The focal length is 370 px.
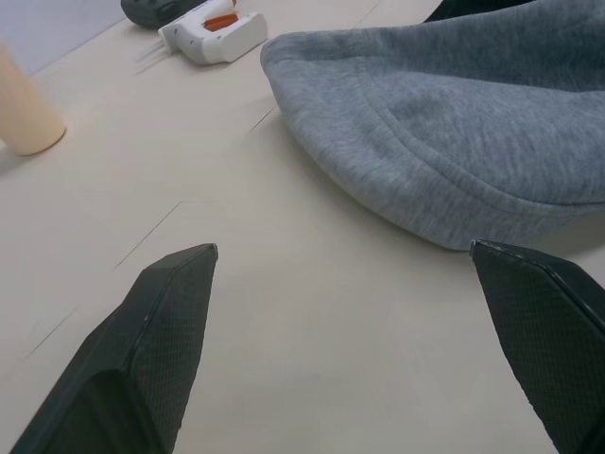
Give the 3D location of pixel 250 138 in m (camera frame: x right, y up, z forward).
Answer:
(-0.041, 0.071, 0.294)

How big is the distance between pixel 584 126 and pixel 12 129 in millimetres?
444

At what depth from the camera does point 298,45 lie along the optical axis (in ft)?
0.81

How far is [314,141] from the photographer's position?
214 mm

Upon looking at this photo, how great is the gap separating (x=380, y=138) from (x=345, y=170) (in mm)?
25

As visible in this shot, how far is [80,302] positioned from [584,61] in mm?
330

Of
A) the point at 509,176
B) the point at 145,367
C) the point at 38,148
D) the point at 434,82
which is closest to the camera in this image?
the point at 145,367

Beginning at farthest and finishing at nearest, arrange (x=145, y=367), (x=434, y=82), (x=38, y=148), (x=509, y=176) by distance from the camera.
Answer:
(x=38, y=148) → (x=434, y=82) → (x=509, y=176) → (x=145, y=367)

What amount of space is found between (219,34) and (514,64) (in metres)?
0.29

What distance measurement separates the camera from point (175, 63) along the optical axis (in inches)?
17.06

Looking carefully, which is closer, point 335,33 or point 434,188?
point 434,188

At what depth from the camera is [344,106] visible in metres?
0.22

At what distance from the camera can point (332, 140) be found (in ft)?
0.68

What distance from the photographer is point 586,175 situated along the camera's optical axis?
0.15 meters

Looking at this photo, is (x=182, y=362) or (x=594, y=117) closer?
(x=182, y=362)

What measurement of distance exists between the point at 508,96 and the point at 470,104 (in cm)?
2.1

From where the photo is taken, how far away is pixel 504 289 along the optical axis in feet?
0.28

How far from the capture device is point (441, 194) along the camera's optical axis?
0.531 feet

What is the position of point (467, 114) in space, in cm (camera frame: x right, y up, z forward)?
(7.9, 5.4, 17.7)

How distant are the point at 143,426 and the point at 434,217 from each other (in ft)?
0.47

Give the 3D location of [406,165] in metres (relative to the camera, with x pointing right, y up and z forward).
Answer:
(0.048, 0.029, 0.173)

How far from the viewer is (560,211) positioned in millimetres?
152
